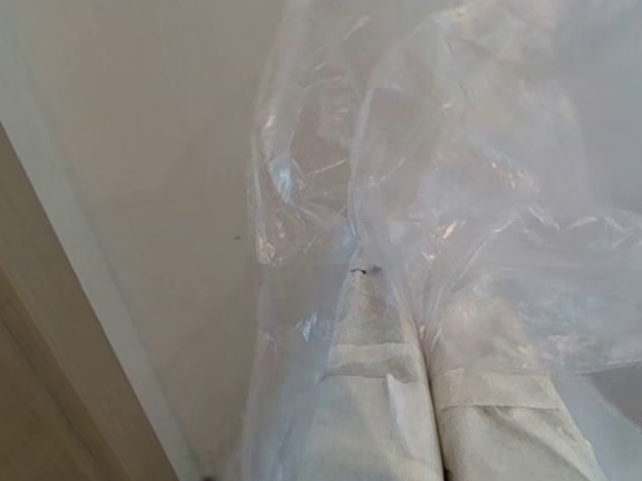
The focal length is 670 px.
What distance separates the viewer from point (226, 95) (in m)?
0.459

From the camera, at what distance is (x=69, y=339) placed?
0.421 metres

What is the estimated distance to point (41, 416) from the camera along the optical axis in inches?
16.38

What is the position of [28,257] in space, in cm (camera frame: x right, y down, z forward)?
(-16.1, 1.0, 37.6)

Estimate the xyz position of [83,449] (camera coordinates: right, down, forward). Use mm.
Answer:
(-160, 142, 454)

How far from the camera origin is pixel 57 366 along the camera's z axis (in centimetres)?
39.9

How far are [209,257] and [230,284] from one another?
3.7 centimetres

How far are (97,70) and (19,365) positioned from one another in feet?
0.620

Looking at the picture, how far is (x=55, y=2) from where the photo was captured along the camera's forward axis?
1.328 feet

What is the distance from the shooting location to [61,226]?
1.460 feet

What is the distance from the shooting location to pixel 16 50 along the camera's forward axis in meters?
0.420

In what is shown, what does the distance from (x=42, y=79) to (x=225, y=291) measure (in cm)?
23.2

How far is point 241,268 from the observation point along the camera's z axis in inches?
22.55

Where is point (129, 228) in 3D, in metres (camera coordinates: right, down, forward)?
(-0.148, -0.008, 0.528)

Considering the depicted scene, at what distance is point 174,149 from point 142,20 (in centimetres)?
9.6

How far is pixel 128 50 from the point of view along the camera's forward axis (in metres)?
0.430

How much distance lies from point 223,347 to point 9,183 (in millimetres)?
316
